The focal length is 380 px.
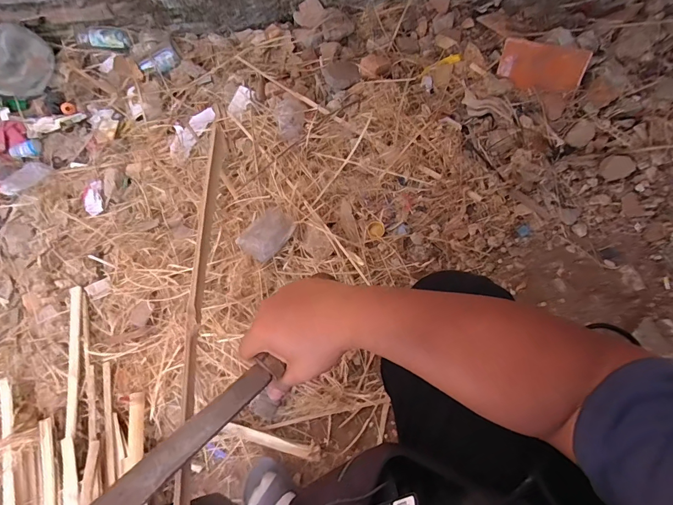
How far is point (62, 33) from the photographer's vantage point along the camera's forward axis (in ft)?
4.072

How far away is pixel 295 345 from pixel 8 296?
0.955 metres

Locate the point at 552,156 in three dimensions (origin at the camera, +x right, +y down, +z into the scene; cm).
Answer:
(51.8, -22.9, 88.6)

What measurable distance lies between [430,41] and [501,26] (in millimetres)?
208

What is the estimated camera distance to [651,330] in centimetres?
73.5

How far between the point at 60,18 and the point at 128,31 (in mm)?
214

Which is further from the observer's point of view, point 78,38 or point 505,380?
point 78,38

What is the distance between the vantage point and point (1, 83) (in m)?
1.141

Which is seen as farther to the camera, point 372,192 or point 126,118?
point 126,118

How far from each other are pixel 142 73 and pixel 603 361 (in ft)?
4.254

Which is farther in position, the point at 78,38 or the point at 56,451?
the point at 78,38

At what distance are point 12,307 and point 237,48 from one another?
2.943 ft

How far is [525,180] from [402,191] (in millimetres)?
280

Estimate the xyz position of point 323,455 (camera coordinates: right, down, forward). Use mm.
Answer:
(-23, 395, 748)

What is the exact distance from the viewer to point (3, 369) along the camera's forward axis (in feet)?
2.886

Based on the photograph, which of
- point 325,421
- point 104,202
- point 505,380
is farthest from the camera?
point 104,202

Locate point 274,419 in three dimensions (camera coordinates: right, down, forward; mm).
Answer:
(-123, 335, 776)

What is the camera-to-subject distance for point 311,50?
1105mm

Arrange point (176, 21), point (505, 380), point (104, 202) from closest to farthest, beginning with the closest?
point (505, 380) → point (104, 202) → point (176, 21)

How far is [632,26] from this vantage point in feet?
3.111

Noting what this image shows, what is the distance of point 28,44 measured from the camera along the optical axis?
1.173 meters

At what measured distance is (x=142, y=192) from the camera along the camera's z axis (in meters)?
0.998

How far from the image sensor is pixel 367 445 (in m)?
0.741
